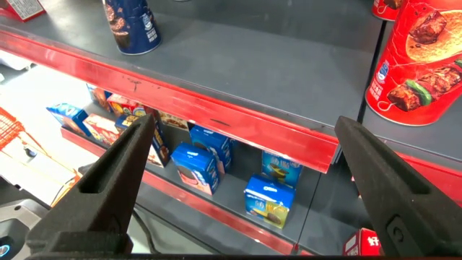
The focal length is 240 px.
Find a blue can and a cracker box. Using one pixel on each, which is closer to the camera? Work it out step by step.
Blue can: at (128, 14), depth ≈ 29.5 cm
Cracker box: at (270, 196), depth ≈ 49.7 cm
Comparison: 29.5 < 49.7
Answer: blue can
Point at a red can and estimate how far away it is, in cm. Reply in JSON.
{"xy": [414, 89], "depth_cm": 20.0}
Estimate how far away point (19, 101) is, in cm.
180.6
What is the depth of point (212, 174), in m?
0.598
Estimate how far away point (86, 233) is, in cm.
6.1
